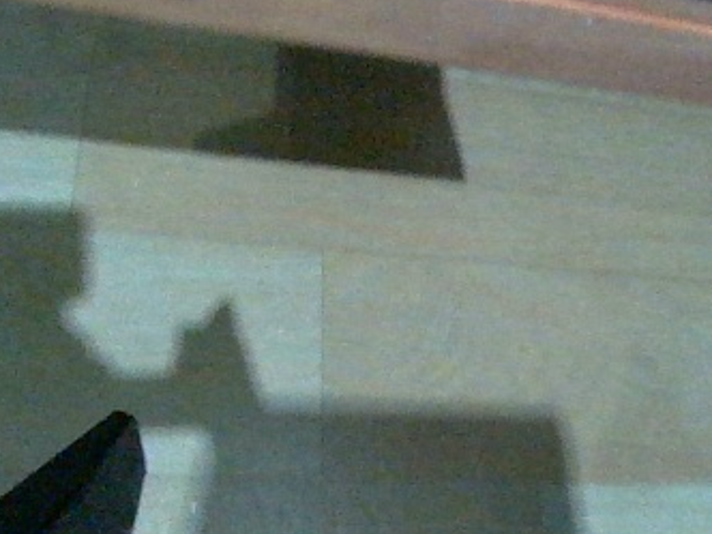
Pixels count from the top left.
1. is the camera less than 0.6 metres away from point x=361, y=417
Yes.
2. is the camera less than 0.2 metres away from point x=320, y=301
No.
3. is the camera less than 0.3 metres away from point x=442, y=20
Yes.
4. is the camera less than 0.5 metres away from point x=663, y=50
Yes.
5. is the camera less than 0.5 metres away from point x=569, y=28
Yes.
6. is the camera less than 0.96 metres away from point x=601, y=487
Yes.
